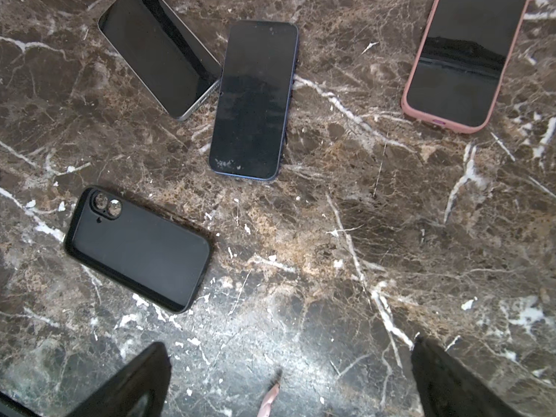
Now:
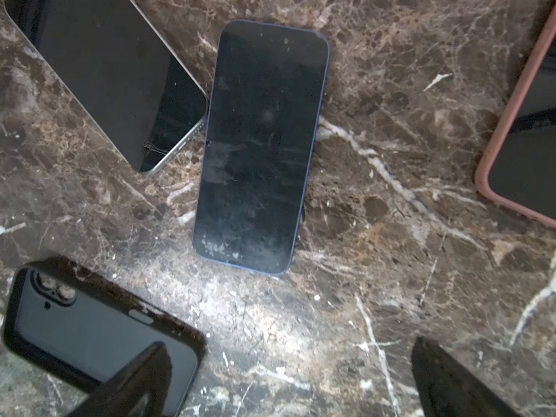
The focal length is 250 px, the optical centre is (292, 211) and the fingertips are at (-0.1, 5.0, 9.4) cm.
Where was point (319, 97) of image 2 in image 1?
[293, 60]
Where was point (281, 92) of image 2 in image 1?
[268, 59]
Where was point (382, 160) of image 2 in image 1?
[338, 98]
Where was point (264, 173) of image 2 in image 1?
[258, 109]
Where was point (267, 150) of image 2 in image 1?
[260, 95]
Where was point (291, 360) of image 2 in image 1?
[280, 249]
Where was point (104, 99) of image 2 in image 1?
[155, 72]
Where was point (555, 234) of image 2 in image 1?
[462, 137]
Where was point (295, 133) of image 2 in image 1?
[278, 82]
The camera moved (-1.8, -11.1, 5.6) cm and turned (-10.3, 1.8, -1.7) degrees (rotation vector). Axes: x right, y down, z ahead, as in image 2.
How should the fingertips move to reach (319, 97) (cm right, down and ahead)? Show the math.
Same point in image 1: (293, 60)
Lens distortion: small
With the camera's turn undone = (293, 60) rotated by (10.3, -1.8, 1.7) degrees = (291, -10)
Parallax in y = -10 - 97 = -107 px
Pixels from centre = -10 - 211 = -221 px
Depth = (focal length × move down - pixels from centre × move ahead) / parallax = (250 × (-11.1) - (-221) × 5.6) / (-107) = (-2775 - (-1237.6)) / (-107) = -1537.4 / (-107) = 14.4 cm
Right of the camera ≈ 1.5 cm
Down from the camera ≈ -6.2 cm
Offset = (right, down, depth) - fingertips = (1.5, -6.2, 14.4) - (-0.1, 5.0, 9.4) = (1.6, -11.2, 5.0) cm
Between the fingers? no
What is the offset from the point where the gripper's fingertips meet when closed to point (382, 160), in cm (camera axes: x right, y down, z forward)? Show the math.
Same point in image 1: (338, 98)
Lens distortion: small
With the camera's turn undone = (338, 98) rotated by (10.3, -1.8, 1.7) degrees = (339, 41)
Parallax in y = 41 - 160 = -119 px
Pixels from centre = 41 - 211 = -170 px
Depth = (focal length × move down - pixels from centre × move ahead) / parallax = (250 × (-11.1) - (-170) × 5.6) / (-119) = (-2775 - (-952)) / (-119) = -1823 / (-119) = 15.3 cm
Right of the camera = (x - centre x) × depth / focal length = (382 - 292) × 15.3 / 250 = 5.5 cm
Down from the camera = (y - centre y) × depth / focal length = (160 - 211) × 15.3 / 250 = -3.1 cm
Offset = (right, down, depth) - fingertips = (5.5, -3.1, 15.3) - (-0.1, 5.0, 9.4) = (5.6, -8.1, 5.9) cm
Between the fingers? no
